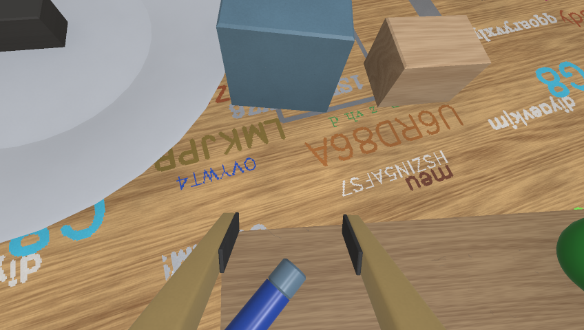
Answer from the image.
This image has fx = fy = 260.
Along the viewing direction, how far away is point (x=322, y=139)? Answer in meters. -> ~0.157 m
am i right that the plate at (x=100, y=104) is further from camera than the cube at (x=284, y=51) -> yes
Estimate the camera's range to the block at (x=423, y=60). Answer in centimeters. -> ~13.7 cm
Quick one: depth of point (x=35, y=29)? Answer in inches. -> ~5.7 in
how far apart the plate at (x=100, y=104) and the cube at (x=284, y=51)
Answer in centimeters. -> ~10.8 cm
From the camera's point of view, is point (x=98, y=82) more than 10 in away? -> no
